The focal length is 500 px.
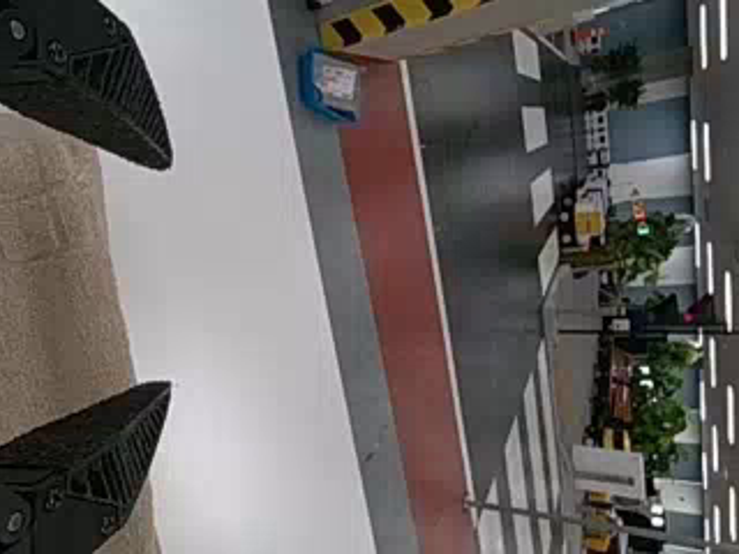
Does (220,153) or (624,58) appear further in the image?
(624,58)

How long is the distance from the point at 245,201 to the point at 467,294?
3411 mm

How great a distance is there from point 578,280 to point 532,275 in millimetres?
3499

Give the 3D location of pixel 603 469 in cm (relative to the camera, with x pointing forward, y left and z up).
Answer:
(701.6, -327.3, -269.7)

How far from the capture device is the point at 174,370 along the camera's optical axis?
1.113 feet

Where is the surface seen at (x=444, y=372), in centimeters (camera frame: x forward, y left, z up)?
(317.4, -47.2, -60.5)

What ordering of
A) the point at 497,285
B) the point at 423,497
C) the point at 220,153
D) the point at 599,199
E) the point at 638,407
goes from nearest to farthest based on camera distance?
1. the point at 220,153
2. the point at 423,497
3. the point at 497,285
4. the point at 599,199
5. the point at 638,407

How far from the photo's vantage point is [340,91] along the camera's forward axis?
1.933 m

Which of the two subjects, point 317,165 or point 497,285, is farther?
point 497,285

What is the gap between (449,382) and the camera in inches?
128.03

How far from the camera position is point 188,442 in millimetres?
346

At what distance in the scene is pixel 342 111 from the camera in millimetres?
2008

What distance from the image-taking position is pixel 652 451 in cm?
921.2

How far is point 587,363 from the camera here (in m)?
10.280

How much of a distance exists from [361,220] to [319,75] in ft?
2.216

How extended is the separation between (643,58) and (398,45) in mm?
13371

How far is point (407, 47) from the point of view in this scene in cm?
243.3

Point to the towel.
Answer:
[33, 287]
